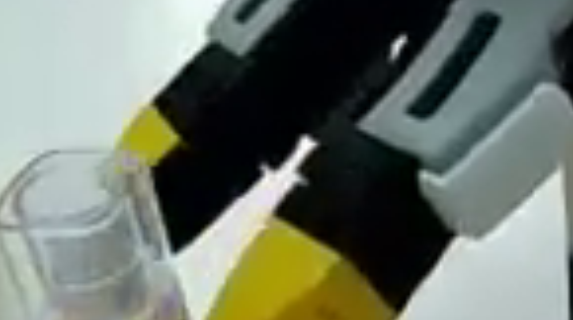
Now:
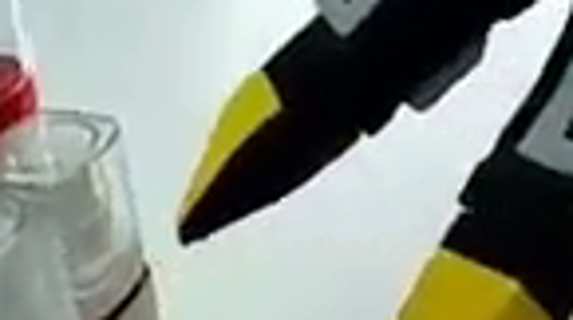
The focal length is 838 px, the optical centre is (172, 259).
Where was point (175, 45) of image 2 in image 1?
[115, 53]
